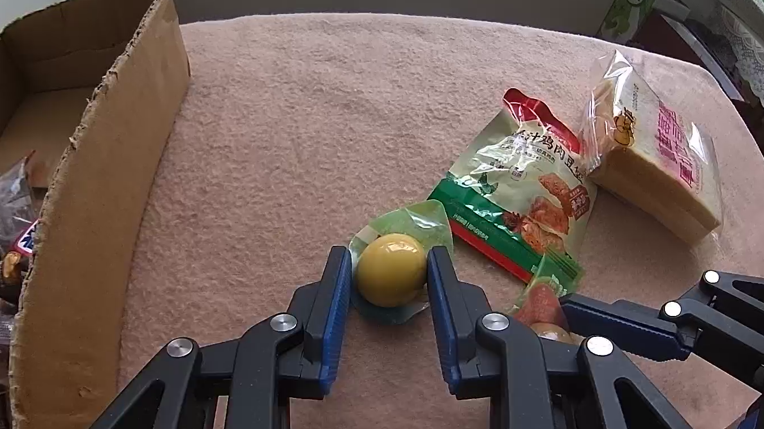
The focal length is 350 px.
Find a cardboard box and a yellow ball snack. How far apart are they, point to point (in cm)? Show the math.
Cardboard box: pixel (114, 73), depth: about 8.4 cm
Yellow ball snack: pixel (390, 272), depth: about 10.9 cm
Gap across the image: about 11.1 cm
Depth gap = 10.9 - 8.4 = 2.5 cm
Straight-line distance = sqrt(gap across the image^2 + depth gap^2) = sqrt(11.1^2 + 2.5^2) = 11.4 cm
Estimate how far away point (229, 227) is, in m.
0.127
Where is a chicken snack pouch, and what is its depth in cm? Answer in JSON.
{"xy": [516, 195], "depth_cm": 14.7}
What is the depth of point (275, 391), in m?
0.057
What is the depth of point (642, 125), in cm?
14.6
